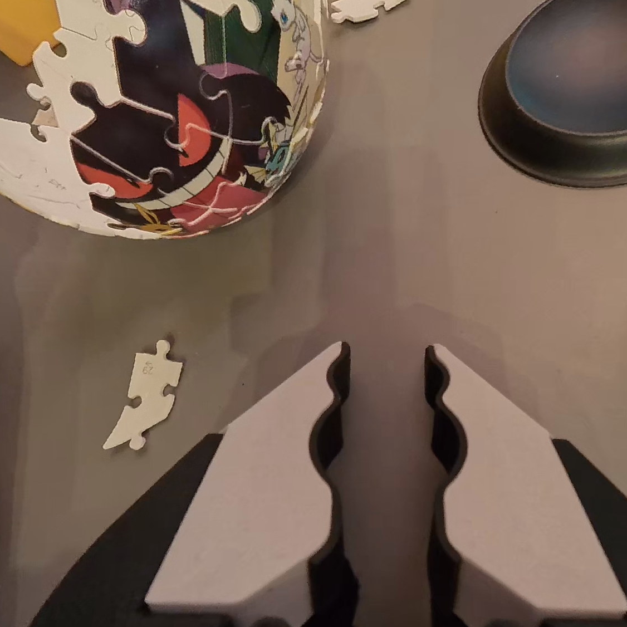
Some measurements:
Input: what depth is the point at x=491, y=21 at
Output: Around 20.5 cm.
Input: The point at x=278, y=196 — depth?
Output: Around 21.1 cm.
Input: From where this photo was taken, how far away is the point at x=372, y=488?
Output: Around 14.0 cm.
Input: Give the depth of the point at x=389, y=225 relative to the camera.
Output: Around 18.1 cm.
Input: So how far away from us is the point at x=439, y=281 in this picture?
Output: Around 16.2 cm.
Input: Could you estimate how far the point at x=138, y=485 is from the camera?
Output: Around 17.7 cm.
